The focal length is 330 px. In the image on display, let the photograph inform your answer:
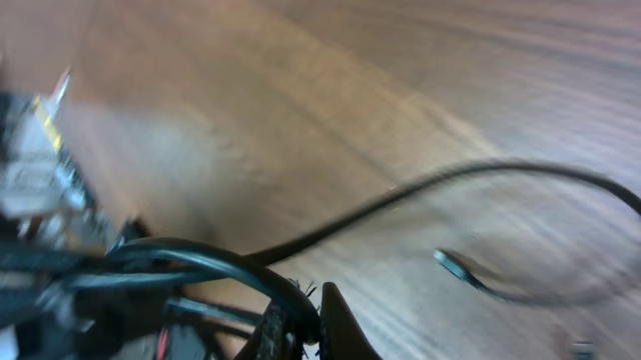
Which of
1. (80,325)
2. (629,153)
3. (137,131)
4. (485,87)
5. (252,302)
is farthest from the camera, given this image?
(137,131)

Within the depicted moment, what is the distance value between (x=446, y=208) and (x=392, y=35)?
0.576ft

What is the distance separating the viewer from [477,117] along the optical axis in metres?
0.274

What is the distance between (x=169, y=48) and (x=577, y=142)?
53.5 cm

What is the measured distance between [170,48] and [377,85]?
0.362 m

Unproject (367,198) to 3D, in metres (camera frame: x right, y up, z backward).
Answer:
(0.048, -0.020, -0.319)

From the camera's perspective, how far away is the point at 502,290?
0.255 metres

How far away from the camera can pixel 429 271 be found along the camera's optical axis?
11.20 inches

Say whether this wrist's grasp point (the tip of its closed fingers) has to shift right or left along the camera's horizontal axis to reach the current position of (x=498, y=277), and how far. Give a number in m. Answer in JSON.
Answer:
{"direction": "right", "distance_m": 0.144}

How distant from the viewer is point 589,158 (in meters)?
0.234

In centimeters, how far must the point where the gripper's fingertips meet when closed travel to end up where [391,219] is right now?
22.2

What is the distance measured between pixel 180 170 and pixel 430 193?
0.351 m

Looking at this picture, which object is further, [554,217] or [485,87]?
[485,87]

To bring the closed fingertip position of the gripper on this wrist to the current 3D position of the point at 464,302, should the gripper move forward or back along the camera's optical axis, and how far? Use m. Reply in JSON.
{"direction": "forward", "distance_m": 0.174}

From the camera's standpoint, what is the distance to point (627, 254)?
220 mm

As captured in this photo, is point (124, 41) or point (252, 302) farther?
point (124, 41)

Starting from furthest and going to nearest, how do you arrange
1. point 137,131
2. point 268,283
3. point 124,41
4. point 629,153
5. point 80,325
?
point 124,41
point 137,131
point 80,325
point 629,153
point 268,283

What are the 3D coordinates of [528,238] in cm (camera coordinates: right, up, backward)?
(16.3, -4.7, -24.9)

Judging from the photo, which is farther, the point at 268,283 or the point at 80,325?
the point at 80,325

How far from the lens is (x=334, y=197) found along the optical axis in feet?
1.109

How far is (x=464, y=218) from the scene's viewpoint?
0.897ft

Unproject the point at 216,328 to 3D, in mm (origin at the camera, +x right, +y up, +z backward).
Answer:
(-124, -185, -397)

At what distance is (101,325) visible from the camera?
0.324 meters

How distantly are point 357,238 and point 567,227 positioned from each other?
0.170 meters

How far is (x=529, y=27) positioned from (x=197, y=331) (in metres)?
0.463

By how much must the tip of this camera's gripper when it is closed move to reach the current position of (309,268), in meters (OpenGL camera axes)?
(-0.008, -0.062, -0.252)

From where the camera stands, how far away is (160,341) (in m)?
0.420
